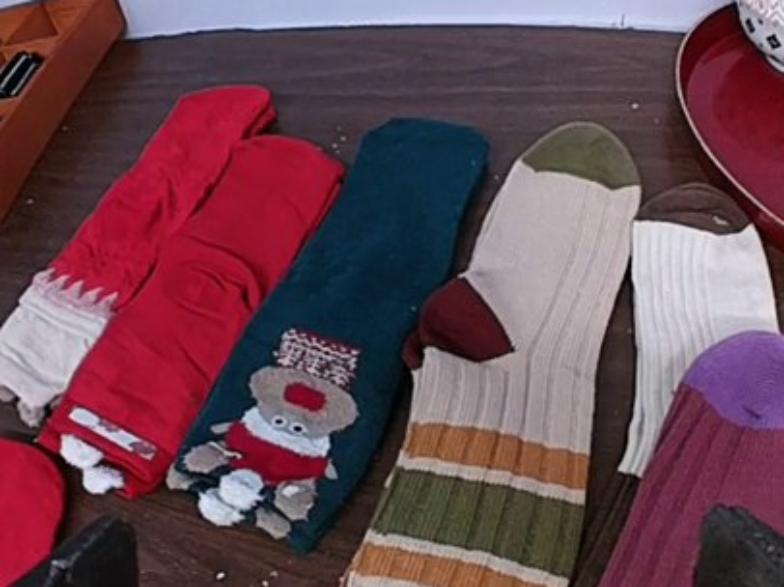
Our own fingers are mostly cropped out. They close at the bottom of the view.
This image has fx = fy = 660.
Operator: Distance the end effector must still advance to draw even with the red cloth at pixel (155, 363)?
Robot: 20.0 cm
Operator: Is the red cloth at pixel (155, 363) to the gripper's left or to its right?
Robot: left
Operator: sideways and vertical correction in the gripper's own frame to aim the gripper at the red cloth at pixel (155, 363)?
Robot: left 13.6 cm, then down 11.5 cm
